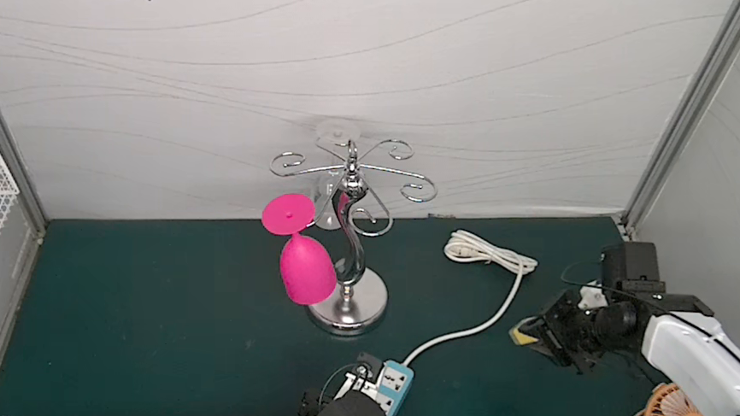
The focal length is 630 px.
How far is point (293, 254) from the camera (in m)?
0.91
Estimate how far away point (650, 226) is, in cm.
124.1
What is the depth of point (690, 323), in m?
0.63
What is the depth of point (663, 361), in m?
0.63
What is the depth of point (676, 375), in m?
0.61
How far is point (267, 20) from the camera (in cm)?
95.6
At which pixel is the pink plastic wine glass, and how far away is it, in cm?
(307, 272), 93.3 cm
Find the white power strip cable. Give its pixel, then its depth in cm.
(461, 246), 115.9 cm
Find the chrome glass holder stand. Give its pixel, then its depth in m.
(350, 206), 0.935 m
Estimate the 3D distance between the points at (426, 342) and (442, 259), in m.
0.21
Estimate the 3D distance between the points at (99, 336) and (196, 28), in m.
0.53
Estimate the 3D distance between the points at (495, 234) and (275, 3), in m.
0.59
